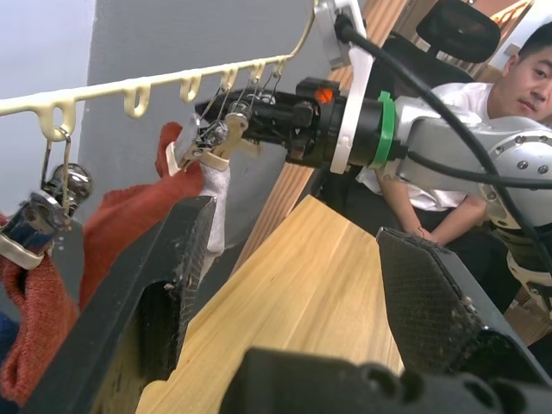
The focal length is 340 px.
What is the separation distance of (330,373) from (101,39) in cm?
87.8

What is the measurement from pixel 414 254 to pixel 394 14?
0.495 meters

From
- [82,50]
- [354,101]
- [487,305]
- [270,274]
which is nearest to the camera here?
[487,305]

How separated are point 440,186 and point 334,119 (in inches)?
3.54

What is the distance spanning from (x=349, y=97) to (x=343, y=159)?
1.72 inches

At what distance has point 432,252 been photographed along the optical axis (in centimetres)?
7.9

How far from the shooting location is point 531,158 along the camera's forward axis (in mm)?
204

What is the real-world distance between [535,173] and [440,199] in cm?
87.2

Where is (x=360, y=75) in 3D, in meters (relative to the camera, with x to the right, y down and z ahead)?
(0.055, -0.085, 0.219)

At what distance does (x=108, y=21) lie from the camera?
2.348ft

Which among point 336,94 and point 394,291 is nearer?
point 394,291

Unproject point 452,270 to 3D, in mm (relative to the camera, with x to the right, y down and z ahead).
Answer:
(38, 14, 73)

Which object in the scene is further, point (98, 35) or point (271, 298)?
point (98, 35)

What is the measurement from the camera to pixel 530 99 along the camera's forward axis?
85.0 centimetres

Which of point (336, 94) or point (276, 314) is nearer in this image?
point (336, 94)

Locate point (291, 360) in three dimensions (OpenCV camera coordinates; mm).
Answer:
(2, 20, 44)

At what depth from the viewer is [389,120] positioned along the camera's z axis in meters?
0.236

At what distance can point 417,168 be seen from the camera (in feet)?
0.795

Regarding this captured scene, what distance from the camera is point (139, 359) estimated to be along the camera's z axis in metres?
0.061

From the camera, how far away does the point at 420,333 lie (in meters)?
0.077

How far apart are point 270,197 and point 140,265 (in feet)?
2.084

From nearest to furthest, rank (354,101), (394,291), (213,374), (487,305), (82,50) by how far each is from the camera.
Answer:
1. (487,305)
2. (394,291)
3. (354,101)
4. (213,374)
5. (82,50)

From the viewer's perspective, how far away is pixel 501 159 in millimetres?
212
